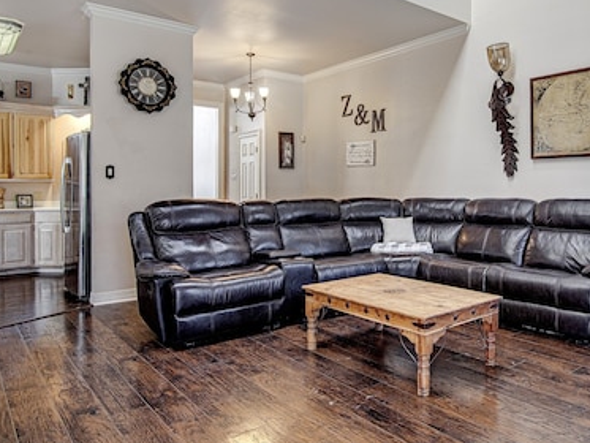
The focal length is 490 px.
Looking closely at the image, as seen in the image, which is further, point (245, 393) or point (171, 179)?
point (171, 179)

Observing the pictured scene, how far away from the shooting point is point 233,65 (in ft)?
23.7

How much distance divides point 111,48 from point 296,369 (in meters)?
3.71

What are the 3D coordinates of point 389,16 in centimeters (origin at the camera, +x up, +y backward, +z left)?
(217, -495, -101)

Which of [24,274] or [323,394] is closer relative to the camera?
[323,394]

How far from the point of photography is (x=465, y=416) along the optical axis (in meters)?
2.32

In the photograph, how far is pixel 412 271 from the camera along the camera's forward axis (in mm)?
4520

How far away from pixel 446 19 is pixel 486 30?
45 centimetres

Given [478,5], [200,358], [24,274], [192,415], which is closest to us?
[192,415]

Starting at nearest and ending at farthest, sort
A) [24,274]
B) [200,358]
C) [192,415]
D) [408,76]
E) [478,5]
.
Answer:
[192,415] < [200,358] < [478,5] < [408,76] < [24,274]

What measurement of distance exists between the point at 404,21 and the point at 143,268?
3.63m

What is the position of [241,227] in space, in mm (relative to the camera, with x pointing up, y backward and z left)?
(-43, -4812, 483)

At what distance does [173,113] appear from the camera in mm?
5379

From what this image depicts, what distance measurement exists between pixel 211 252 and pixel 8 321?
177 cm

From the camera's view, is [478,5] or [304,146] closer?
[478,5]

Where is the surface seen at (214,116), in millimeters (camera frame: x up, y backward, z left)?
(1828, -8644, 1333)

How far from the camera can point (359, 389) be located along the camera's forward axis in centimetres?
272

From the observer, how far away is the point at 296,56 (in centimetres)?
663

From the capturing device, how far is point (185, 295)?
3605mm

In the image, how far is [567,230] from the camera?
3.92 metres

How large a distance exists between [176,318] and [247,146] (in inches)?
187

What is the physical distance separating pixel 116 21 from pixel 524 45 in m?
4.07

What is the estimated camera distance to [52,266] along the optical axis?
7.22 m
